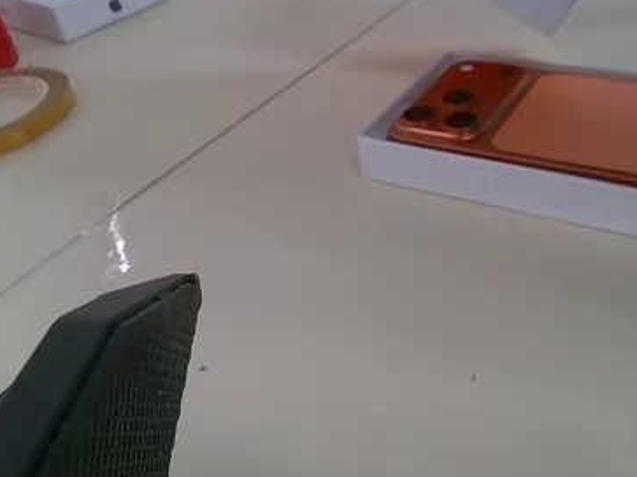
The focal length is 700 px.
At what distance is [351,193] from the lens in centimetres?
29.3

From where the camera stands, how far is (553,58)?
35.8cm

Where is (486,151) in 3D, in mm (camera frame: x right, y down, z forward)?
(65, -34, 263)

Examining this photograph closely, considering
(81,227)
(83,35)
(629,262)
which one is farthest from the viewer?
(83,35)

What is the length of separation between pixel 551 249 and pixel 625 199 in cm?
3.1

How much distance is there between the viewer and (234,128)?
356 mm

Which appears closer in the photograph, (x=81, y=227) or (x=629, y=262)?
(x=629, y=262)

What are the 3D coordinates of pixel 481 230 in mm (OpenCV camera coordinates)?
(62, -3, 258)

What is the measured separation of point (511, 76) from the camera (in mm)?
305

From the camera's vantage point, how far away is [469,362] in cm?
20.6

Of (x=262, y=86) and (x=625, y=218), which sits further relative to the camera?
(x=262, y=86)

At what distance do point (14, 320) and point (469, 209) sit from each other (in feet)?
0.582

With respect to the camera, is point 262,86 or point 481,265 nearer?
point 481,265

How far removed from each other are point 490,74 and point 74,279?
198 millimetres

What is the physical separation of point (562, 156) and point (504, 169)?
0.022 m

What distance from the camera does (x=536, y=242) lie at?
0.807 ft

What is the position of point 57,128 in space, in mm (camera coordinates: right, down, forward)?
(-145, -62, 395)

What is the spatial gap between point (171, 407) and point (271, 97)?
0.995ft

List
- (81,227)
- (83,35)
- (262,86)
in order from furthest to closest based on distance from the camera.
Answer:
(83,35) > (262,86) > (81,227)

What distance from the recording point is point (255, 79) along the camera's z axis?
40.0 centimetres

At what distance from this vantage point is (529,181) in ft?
0.828

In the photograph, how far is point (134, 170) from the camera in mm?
340

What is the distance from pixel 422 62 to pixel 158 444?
32.9 cm
